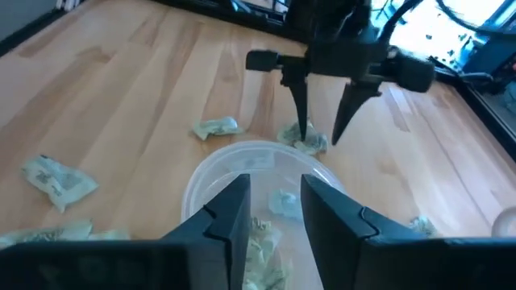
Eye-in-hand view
What's the depth of the sachet at 282,200 in this frame?
Estimated at 25cm.
To line the hand up with the sachet at 282,200, how far left or right, and how far up or down?
You'd go 1cm to the right and 8cm down.
